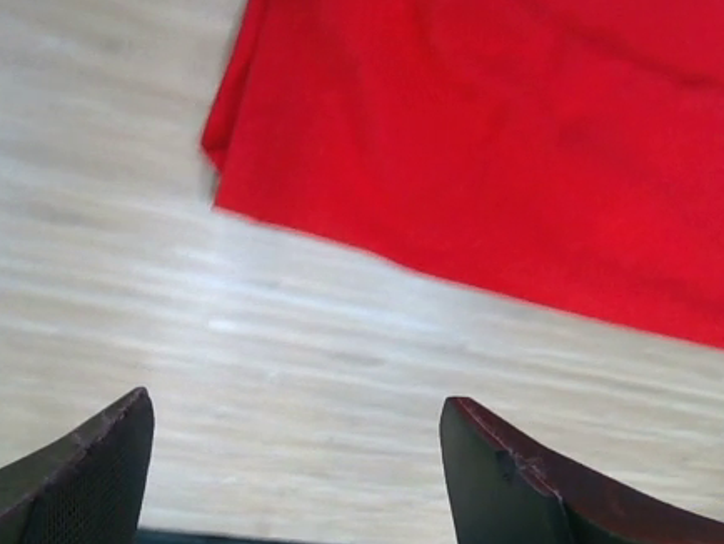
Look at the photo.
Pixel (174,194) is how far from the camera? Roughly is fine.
267 mm
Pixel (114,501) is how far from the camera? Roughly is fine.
109 mm
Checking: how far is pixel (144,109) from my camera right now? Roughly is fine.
253 mm
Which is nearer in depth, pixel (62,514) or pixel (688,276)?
Pixel (62,514)
